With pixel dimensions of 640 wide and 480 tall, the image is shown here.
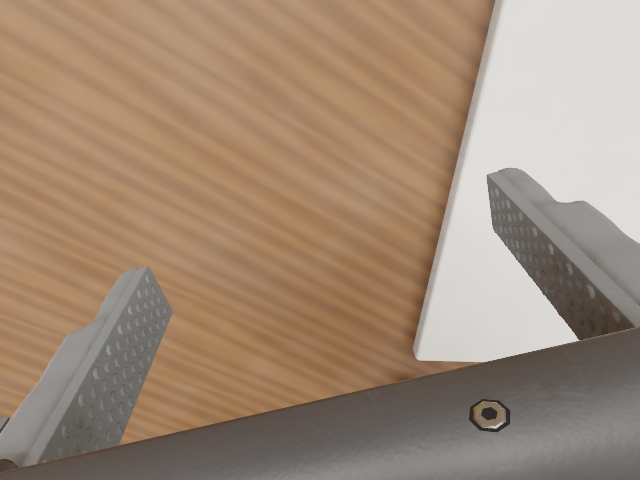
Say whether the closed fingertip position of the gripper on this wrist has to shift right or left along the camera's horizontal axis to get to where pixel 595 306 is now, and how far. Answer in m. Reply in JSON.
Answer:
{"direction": "right", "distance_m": 0.054}

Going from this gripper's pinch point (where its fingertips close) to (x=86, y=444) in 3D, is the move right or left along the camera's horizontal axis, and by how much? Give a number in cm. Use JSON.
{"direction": "left", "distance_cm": 5.2}

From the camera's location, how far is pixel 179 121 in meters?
0.256

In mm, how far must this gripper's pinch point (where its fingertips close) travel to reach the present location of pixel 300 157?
127

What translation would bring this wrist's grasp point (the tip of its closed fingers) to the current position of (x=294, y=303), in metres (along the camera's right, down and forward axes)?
(-0.017, 0.041, 0.165)

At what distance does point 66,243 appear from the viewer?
0.286 meters

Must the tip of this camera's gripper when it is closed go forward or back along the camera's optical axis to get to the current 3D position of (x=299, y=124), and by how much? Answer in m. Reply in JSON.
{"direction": "forward", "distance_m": 0.108}

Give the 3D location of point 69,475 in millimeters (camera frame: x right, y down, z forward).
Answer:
(-36, 33, 67)

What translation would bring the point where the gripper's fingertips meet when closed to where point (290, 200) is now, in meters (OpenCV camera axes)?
(-0.017, -0.026, 0.129)

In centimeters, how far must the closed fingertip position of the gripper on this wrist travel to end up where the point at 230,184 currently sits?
13.7

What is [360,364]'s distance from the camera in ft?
1.140

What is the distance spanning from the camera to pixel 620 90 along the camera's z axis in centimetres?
24.9

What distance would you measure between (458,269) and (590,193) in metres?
0.088

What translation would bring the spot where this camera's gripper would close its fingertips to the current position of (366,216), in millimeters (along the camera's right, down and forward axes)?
(29, -17, 137)

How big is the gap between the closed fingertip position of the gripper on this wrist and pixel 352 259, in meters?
0.153

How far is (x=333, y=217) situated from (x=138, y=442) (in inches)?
8.95

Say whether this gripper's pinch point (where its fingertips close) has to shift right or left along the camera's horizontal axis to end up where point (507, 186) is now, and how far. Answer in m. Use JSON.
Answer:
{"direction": "right", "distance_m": 0.053}

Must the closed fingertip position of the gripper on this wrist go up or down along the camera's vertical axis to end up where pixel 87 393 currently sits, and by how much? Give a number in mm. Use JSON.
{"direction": "down", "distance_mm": 33}

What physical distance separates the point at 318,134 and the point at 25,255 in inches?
7.66

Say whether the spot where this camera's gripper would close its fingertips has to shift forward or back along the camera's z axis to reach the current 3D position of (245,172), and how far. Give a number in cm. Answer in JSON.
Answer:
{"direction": "forward", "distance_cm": 11.9}
